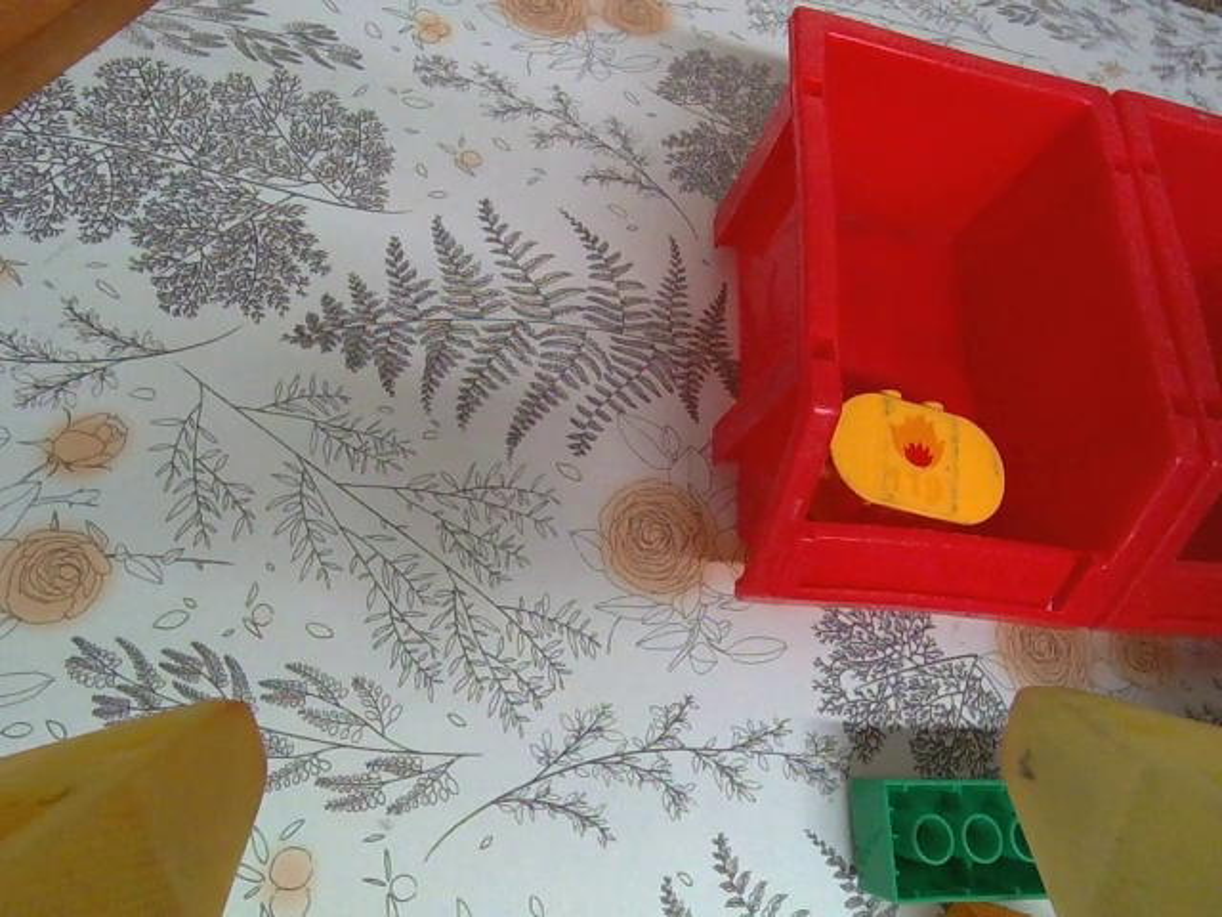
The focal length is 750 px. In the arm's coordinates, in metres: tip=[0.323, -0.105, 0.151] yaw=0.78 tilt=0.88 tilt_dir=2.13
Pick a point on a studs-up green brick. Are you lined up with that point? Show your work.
Studs-up green brick: pixel (930, 839)
Going straight down, the gripper lands at: (513, 755)
Offset right in the image ≈ 0.120 m
Offset up in the image ≈ -0.024 m
Image right, in the arm's axes = (cos(yaw), sin(yaw)) = (cos(0.78), sin(0.78)) = (0.711, 0.703)
Image up, in the arm's axes = (-sin(yaw), cos(yaw)) = (-0.703, 0.711)
Move = offset right × image right + offset up × image up = 0.120 × (0.711, 0.703) + (-0.024) × (-0.703, 0.711) = (0.102, 0.067) m
Target = tip + move = (0.323, -0.105) + (0.102, 0.067) = (0.425, -0.038) m
Length of the move = √(0.102² + 0.067²) = 0.122 m
Lined up (within 0.02 m)? 0.122 ≥ 0.02, so no
